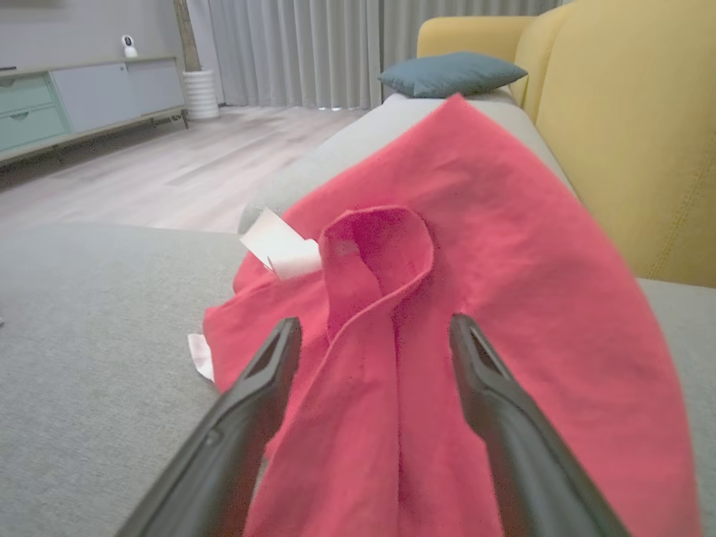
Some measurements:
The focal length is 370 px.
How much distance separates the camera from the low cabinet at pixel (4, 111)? 69.8 in
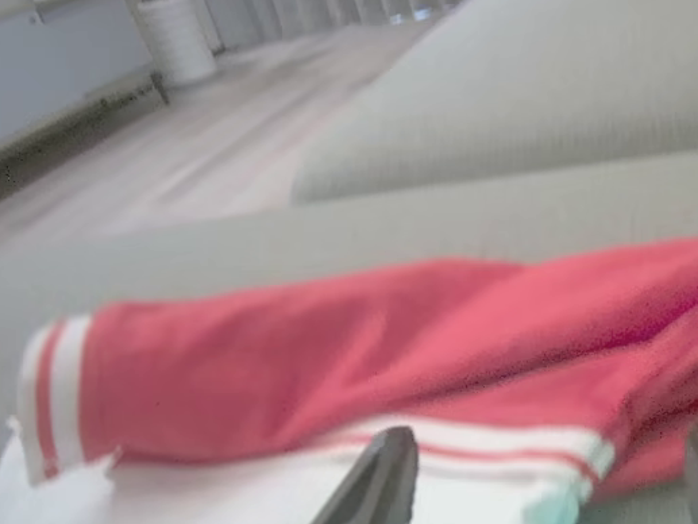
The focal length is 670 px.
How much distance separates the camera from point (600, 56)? 25.7 in
